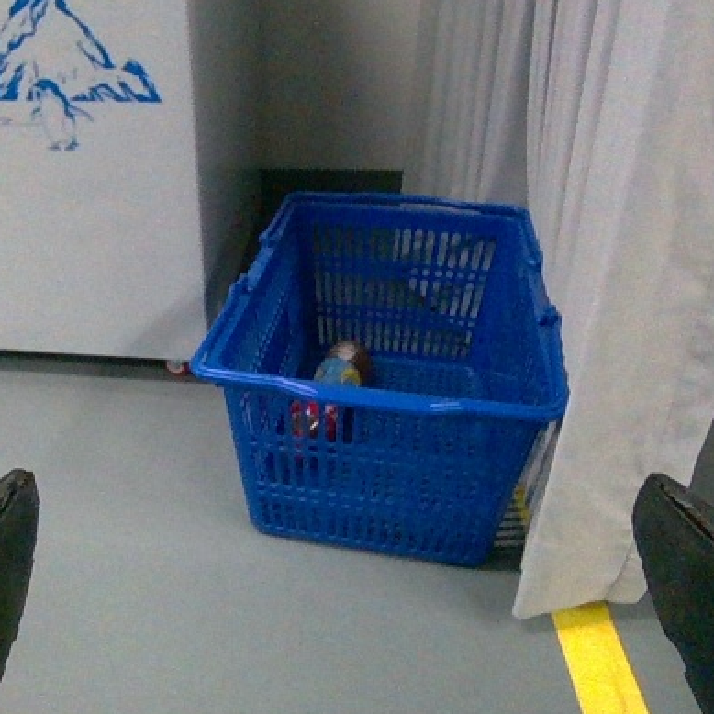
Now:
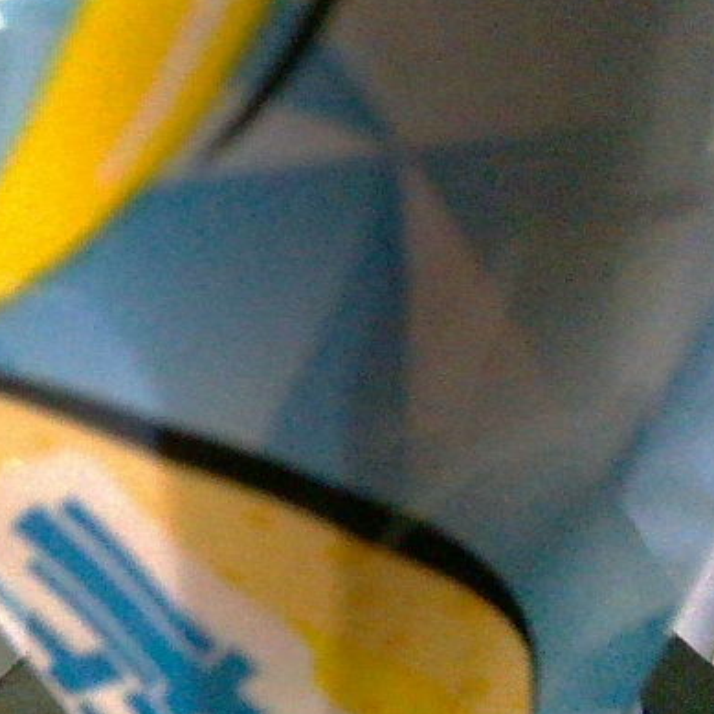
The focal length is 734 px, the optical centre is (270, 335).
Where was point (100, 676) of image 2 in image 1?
out of view
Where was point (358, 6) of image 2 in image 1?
out of view
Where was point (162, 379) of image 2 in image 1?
out of view
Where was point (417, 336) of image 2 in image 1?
out of view
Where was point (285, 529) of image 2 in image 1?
out of view
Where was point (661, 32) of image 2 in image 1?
out of view
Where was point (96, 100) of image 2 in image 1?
out of view
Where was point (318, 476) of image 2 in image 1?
out of view
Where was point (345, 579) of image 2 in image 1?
out of view
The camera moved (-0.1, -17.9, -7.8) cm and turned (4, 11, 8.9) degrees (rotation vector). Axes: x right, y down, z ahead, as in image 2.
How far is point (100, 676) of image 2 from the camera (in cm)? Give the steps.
In image 1: out of view, so can't triangulate
Depth ≈ 8.0 cm
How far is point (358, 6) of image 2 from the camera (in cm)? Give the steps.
In image 1: out of view, so can't triangulate
Depth ≈ 6.0 cm
